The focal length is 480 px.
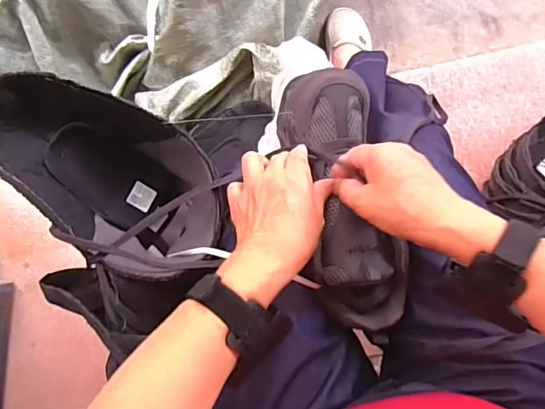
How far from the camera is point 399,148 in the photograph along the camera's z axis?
0.37 m

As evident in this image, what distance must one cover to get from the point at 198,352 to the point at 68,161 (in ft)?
0.81

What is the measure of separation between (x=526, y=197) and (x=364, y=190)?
48.1 cm

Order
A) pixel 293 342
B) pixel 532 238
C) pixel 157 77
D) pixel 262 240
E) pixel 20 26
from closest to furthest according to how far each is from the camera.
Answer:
pixel 532 238 < pixel 262 240 < pixel 293 342 < pixel 20 26 < pixel 157 77

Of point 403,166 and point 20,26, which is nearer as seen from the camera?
point 403,166

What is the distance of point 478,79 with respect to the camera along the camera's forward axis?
2.886ft

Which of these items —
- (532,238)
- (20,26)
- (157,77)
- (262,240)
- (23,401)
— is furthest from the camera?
(23,401)

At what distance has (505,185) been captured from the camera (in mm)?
764

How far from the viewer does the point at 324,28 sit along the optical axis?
0.91 meters

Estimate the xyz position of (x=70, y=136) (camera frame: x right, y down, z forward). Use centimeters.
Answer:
(-19.1, -6.4, 44.8)

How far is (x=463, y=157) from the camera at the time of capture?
0.88 meters

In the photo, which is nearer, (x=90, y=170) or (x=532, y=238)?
(x=532, y=238)

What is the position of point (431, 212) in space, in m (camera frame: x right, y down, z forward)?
(0.111, 0.005, 0.333)

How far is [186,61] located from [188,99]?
6.2 cm

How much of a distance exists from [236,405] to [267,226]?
0.19 metres

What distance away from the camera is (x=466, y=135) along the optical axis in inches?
34.60

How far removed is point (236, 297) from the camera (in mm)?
325

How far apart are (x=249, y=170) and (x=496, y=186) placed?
0.54 meters

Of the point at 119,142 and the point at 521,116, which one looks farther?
the point at 521,116

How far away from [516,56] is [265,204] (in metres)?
0.72

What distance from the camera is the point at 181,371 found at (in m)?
0.30

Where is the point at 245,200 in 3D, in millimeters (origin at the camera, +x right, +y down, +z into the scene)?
(-23, -4, 398)

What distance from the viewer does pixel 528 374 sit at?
1.362 feet
